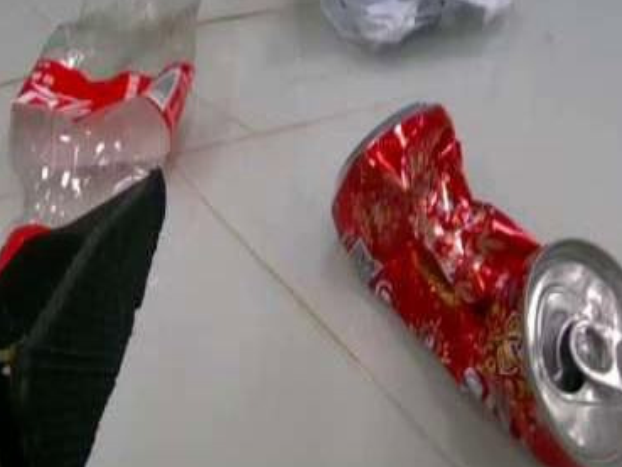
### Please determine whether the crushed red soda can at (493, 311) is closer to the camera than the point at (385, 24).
yes

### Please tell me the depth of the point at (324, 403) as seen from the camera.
20.0 centimetres

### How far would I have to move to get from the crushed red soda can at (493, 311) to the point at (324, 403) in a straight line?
6.5 centimetres

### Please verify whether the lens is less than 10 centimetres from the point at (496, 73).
no

